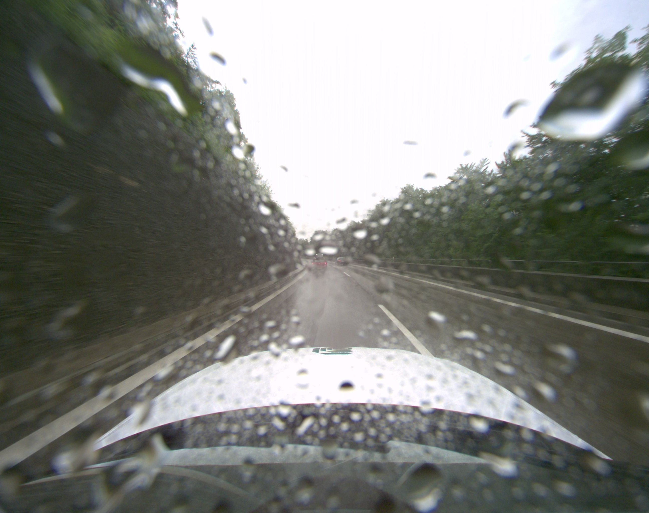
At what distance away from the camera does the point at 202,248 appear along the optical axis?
8.18m

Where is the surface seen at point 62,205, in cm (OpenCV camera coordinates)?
(-457, -84, 417)

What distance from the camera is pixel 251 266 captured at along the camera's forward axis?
1254 centimetres

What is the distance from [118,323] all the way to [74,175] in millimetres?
2858

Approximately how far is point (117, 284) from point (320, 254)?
20.9 metres

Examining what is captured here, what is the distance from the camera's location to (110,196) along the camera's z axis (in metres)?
5.21

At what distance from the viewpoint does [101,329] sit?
420 centimetres

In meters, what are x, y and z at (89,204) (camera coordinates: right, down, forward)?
(-4.58, -0.96, 4.63)

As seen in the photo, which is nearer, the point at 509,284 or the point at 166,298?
the point at 166,298

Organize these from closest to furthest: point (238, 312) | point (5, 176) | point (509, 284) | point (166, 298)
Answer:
point (5, 176), point (166, 298), point (238, 312), point (509, 284)

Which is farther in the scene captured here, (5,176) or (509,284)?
(509,284)

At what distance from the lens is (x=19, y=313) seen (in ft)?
10.5

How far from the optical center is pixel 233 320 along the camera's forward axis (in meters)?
6.16

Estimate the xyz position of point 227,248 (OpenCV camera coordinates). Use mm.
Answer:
(-4229, -271, 10128)

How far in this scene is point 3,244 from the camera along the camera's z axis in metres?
3.27

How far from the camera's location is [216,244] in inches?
373

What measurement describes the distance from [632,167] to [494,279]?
984cm

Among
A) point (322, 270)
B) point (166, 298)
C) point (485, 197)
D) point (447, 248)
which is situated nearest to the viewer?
point (166, 298)

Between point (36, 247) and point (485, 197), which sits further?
point (485, 197)

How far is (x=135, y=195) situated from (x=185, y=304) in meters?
2.95

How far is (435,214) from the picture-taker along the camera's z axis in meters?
37.5

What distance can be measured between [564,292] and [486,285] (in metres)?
3.18

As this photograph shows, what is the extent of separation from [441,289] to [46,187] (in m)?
12.5
